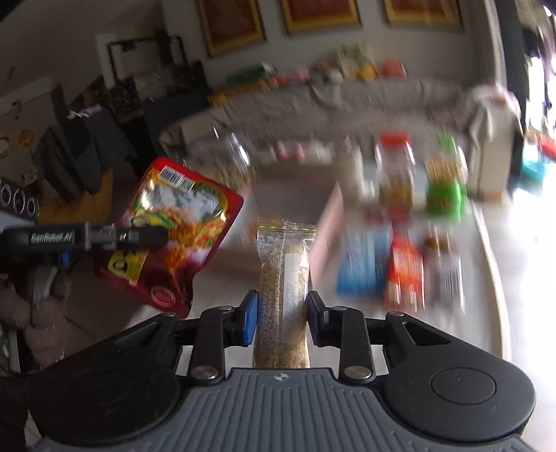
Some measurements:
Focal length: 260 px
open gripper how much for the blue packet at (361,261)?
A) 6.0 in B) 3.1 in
B
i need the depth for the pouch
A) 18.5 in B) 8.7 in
B
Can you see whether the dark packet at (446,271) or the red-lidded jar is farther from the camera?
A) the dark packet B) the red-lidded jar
B
